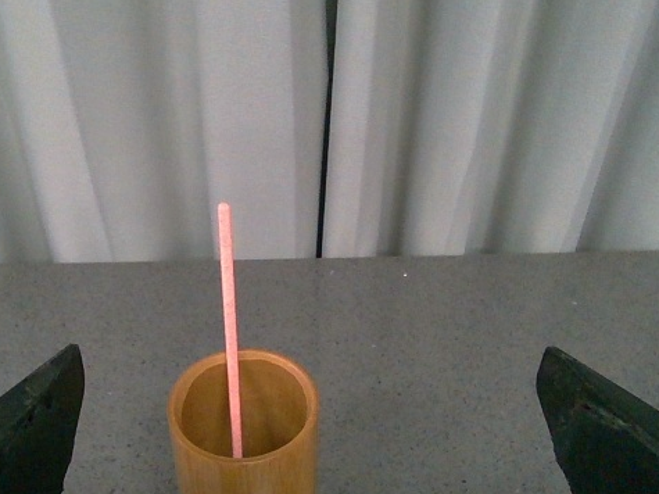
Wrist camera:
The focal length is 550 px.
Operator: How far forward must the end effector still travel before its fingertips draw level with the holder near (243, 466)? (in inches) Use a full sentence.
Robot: The approach depth from the fingertips to the holder near (243, 466) is about 3.7 in.
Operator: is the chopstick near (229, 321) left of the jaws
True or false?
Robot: True
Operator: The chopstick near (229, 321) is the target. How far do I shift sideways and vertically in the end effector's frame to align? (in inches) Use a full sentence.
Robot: The sideways and vertical offset from the gripper's axis to the chopstick near (229, 321) is 0.9 in to the left and 5.1 in down.
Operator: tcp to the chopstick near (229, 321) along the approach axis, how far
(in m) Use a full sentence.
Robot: For the fingertips to be even with the chopstick near (229, 321), the arm must advance 0.172 m.
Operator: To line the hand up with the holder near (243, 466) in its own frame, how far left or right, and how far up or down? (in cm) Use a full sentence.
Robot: Aligning the claw with the holder near (243, 466) in the gripper's own frame takes 1.4 cm to the left and 15.4 cm down.
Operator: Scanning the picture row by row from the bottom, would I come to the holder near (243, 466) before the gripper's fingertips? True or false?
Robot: True.
